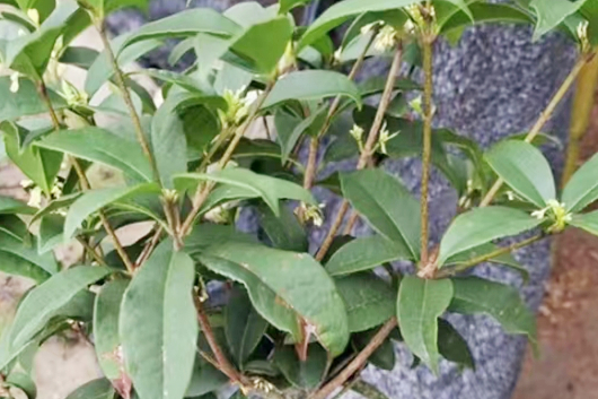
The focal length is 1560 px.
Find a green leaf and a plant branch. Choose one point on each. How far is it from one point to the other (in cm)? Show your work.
Green leaf: pixel (161, 332), depth ≈ 71.9 cm
Plant branch: pixel (427, 149), depth ≈ 77.1 cm
Gap across the image ≈ 16.0 cm
Depth gap = 77.1 - 71.9 = 5.2 cm
Straight-line distance = √(gap across the image² + depth gap²) = √(16.0² + 5.2²) = 16.8 cm
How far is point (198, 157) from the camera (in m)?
0.79
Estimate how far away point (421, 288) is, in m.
0.78
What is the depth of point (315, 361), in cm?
84.3
